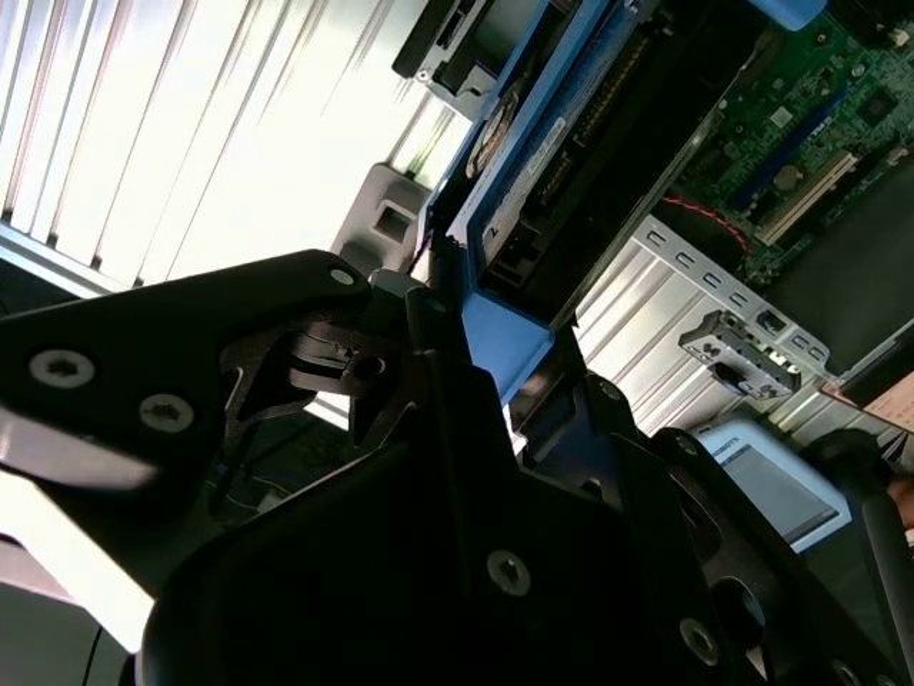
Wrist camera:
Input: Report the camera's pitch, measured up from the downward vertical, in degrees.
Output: 32 degrees.
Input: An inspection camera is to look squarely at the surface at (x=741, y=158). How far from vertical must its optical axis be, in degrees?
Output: 2 degrees.
